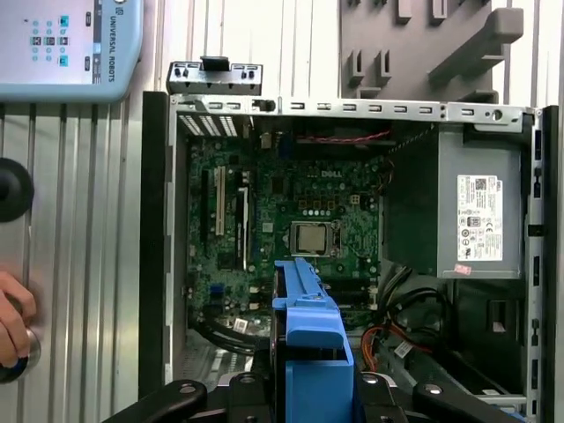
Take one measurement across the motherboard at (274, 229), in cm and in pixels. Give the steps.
Actual span ≈ 24.2 cm
Edge pixels: (189, 228), (378, 231)
Span in the image = sqrt((378 - 189)^2 + (231 - 228)^2) = 189 px
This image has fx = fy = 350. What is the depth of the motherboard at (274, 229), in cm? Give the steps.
Depth = focal length * actual span / span in the image = 350 * 24.2 / 189 = 44.8 cm
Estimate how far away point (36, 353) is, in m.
0.444
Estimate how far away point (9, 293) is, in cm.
42.3
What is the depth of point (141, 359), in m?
0.284
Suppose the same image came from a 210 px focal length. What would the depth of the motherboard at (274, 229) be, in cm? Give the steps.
Depth = focal length * actual span / span in the image = 210 * 24.2 / 189 = 26.9 cm
